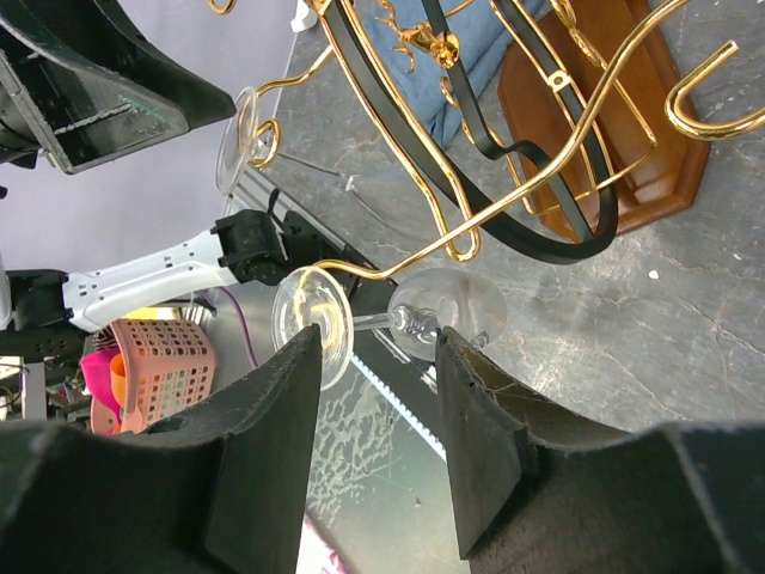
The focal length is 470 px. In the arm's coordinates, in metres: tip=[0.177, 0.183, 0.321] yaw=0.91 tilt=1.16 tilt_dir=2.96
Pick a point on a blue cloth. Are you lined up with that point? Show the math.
Blue cloth: pixel (484, 38)
Spot straight below the gripper: (661, 326)
Gap right in the picture ~ -0.134 m
Gap up in the picture ~ 0.278 m
Picture right, in the arm's axes = (cos(yaw), sin(yaw)) = (cos(0.91), sin(0.91)) = (0.614, 0.790)
Picture up, in the arm's axes = (-sin(yaw), cos(yaw)) = (-0.790, 0.614)
Move = gap right * picture right + gap up * picture up = -0.134 * (0.614, 0.790) + 0.278 * (-0.790, 0.614) = (-0.302, 0.065) m
Goal = tip + move = (0.177, 0.183) + (-0.302, 0.065) = (-0.125, 0.248) m
Length of the move = sqrt((-0.302)**2 + 0.065**2) = 0.309 m
Lined up (within 0.02 m)? 0.309 >= 0.02, so no
